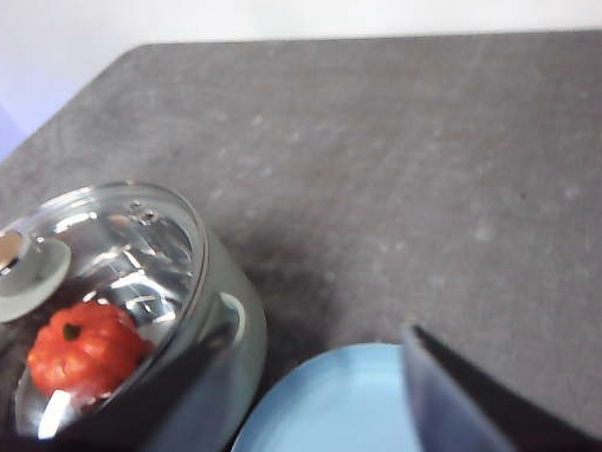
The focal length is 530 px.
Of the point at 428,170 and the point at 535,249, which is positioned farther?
the point at 428,170

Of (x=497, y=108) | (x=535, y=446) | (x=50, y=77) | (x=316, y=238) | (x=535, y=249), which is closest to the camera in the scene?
(x=535, y=446)

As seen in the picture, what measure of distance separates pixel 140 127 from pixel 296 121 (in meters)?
0.262

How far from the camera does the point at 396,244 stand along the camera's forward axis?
1.636 ft

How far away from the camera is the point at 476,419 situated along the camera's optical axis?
86mm

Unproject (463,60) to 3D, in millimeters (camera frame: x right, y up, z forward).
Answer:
(202, 205, 662)

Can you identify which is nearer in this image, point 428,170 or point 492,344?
point 492,344

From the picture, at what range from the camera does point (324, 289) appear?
0.491 m

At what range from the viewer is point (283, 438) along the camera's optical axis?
40.2 centimetres

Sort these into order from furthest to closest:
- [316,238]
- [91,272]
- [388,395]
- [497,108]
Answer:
[497,108], [316,238], [91,272], [388,395]

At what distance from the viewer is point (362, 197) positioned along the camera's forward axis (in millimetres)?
557

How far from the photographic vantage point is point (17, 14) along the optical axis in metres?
1.127

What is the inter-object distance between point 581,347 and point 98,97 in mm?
827

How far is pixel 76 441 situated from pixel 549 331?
400 millimetres

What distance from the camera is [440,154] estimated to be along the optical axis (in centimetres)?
56.0

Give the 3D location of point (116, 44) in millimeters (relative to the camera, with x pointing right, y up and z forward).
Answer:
(-357, 352, 1056)

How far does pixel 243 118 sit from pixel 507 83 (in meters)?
0.341

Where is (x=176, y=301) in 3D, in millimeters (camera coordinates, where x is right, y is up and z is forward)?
(-114, -69, 495)

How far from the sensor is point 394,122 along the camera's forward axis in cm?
62.2

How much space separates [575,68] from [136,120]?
0.604 metres

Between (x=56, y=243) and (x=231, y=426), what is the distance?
0.591ft

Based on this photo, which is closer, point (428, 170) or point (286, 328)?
point (286, 328)

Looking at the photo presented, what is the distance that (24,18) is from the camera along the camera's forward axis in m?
1.120
